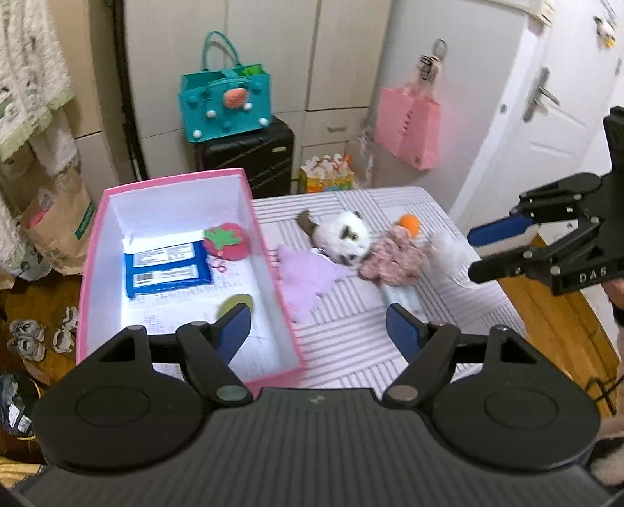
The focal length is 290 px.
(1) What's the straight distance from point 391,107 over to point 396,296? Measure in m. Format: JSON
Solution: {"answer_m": 0.927}
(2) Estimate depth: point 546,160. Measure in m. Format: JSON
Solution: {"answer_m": 0.958}
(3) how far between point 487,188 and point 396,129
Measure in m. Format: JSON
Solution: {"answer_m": 0.427}
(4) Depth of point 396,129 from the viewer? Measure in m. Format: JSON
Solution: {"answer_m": 1.066}
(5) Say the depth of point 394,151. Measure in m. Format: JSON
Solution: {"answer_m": 1.109}
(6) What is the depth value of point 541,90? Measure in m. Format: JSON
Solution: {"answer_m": 0.653}
